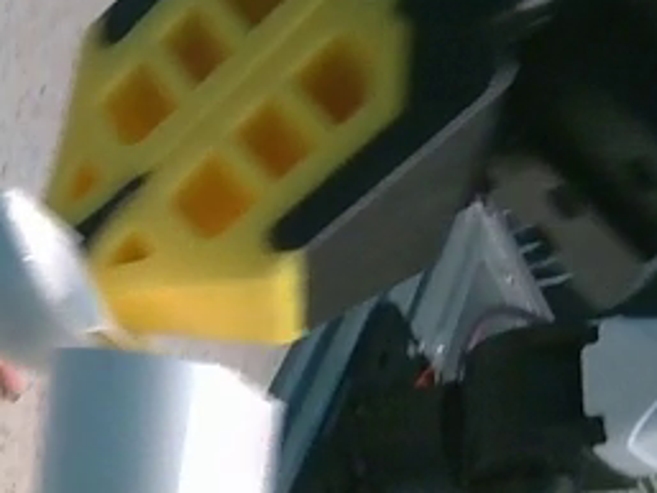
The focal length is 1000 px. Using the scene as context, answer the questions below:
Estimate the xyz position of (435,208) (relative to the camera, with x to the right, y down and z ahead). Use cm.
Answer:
(1.5, -0.6, 15.5)

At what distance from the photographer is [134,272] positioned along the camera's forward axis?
142 millimetres

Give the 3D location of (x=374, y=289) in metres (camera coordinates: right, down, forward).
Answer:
(0.007, 0.007, 0.168)

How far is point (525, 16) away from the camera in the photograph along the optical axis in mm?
137

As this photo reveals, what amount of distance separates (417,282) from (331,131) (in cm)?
56.0

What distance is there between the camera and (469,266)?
2.523 ft

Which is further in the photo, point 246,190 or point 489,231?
point 489,231

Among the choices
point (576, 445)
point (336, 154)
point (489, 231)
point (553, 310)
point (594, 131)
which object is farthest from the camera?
point (553, 310)

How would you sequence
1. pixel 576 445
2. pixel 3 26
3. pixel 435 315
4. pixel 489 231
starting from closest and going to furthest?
1. pixel 3 26
2. pixel 576 445
3. pixel 435 315
4. pixel 489 231

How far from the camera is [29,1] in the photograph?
435 mm

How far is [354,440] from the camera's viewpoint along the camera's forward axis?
1.805 feet

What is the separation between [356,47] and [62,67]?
331mm

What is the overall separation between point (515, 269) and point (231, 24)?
2.354ft

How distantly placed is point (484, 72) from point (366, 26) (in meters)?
0.02

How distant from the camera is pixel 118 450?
0.10 metres

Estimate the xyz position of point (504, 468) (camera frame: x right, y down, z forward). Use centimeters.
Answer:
(8.2, 10.6, 49.0)

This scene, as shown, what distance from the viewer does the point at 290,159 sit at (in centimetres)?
14.4

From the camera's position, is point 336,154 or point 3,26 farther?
point 3,26

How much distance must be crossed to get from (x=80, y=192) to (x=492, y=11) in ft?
0.20

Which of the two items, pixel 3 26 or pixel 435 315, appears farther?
pixel 435 315

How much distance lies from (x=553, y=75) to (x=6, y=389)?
0.27 meters

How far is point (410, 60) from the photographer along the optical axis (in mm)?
138

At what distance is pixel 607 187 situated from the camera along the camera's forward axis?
17.2cm
